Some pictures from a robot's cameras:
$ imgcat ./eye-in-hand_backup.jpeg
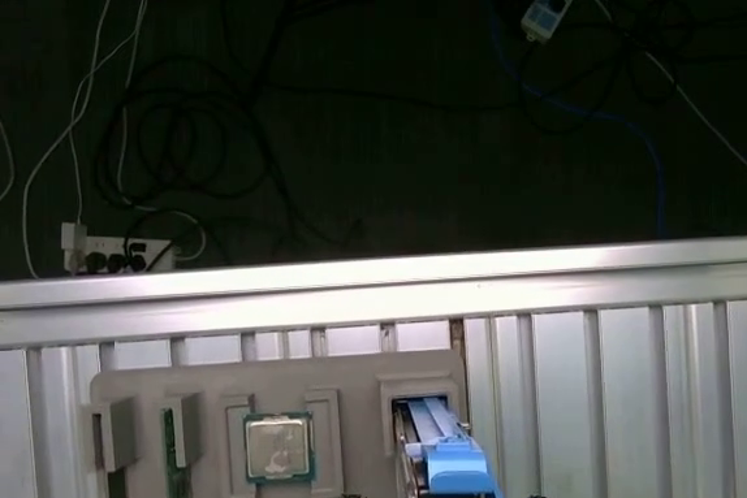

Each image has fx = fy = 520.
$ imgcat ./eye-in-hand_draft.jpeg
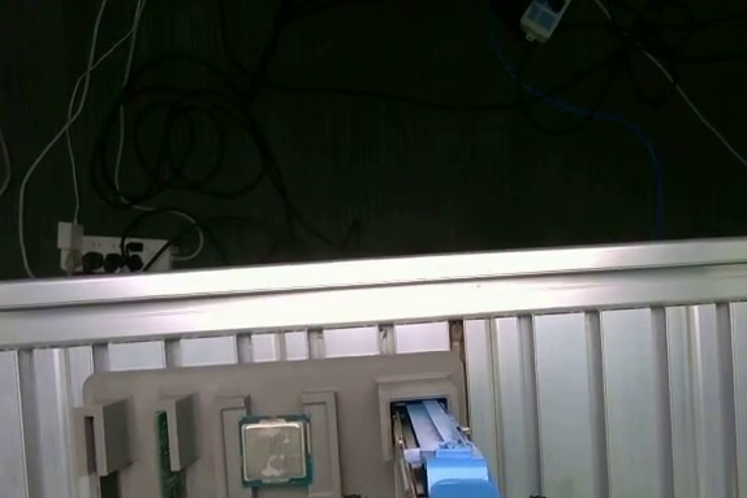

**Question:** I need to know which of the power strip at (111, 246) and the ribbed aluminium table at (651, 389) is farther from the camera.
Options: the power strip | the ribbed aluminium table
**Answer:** the power strip

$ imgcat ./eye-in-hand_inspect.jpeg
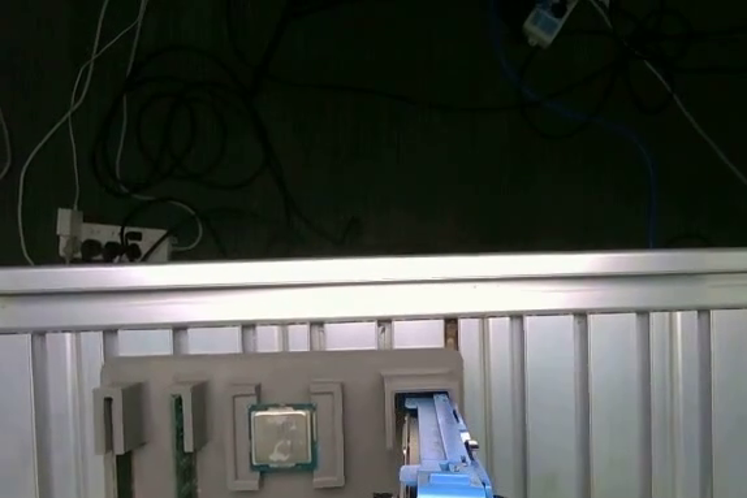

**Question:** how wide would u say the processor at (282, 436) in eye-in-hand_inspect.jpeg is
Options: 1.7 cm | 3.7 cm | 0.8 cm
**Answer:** 3.7 cm

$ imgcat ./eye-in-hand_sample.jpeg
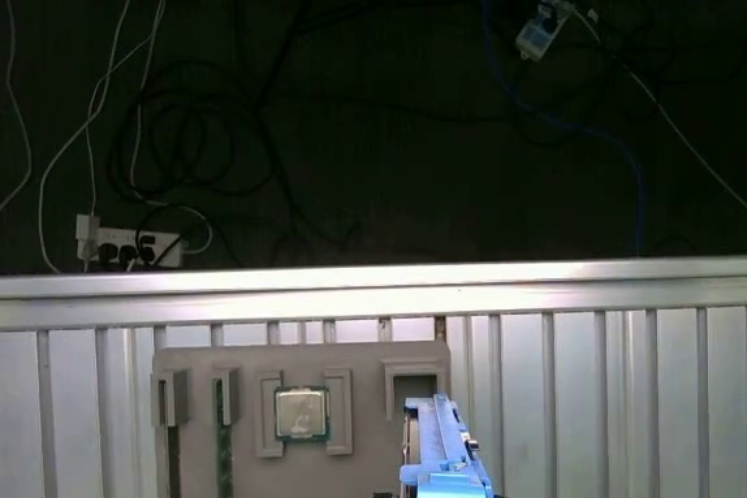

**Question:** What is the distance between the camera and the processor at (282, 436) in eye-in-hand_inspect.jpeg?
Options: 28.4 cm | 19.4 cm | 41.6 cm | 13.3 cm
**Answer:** 28.4 cm

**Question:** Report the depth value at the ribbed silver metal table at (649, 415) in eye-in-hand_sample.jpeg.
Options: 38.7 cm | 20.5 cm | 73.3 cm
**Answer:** 38.7 cm

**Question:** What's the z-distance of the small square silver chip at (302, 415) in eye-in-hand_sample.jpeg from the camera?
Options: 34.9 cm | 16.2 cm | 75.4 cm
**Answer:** 34.9 cm

